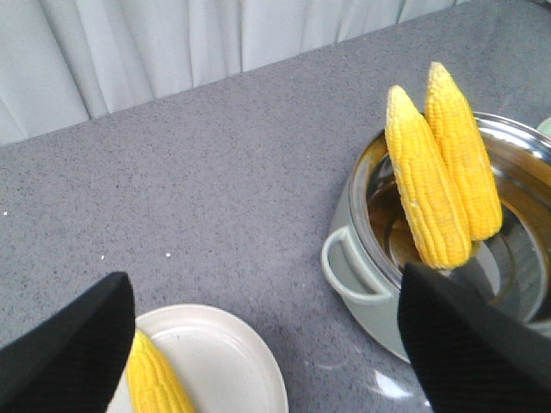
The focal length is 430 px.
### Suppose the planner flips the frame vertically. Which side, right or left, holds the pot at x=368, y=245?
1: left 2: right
2

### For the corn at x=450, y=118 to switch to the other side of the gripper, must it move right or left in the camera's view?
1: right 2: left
2

